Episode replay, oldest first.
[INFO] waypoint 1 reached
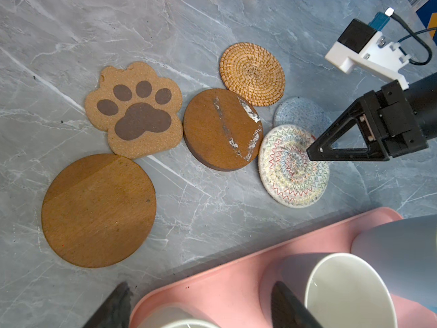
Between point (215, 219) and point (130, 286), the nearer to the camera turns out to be point (130, 286).
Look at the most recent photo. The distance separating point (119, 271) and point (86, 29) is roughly 11 in.
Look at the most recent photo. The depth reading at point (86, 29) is 12 in.
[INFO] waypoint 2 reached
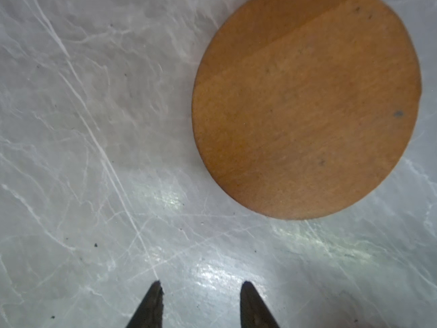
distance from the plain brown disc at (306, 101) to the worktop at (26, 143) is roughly 7 in
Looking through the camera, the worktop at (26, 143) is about 5 in away.
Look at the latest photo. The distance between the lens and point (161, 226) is 6 in.
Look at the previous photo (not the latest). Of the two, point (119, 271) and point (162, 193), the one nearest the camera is point (119, 271).
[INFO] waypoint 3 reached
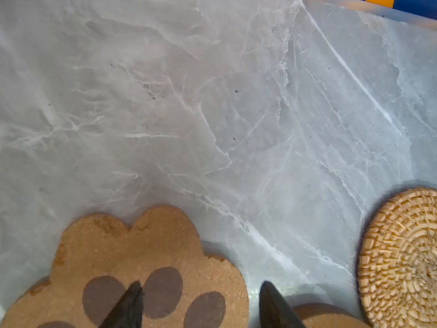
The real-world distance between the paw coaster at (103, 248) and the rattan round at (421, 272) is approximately 8 in.
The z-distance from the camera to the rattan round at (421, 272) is 6 in.
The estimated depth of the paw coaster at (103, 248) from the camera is 4 in.
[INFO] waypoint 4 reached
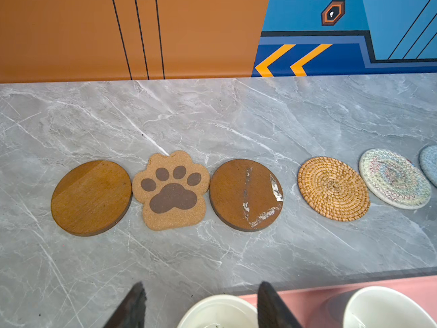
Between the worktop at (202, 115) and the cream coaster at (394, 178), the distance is 13 in.
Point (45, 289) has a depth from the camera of 10 in.
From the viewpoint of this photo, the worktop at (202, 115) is 17 in away.
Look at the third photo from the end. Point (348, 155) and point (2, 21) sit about 8 in from each other.
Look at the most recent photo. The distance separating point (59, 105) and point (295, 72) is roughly 20 in.
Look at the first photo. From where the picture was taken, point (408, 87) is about 10 in away.
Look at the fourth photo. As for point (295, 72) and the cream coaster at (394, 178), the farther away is point (295, 72).
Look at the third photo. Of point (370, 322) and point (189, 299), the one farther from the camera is point (370, 322).
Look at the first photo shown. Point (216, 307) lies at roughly 9 in from the camera.
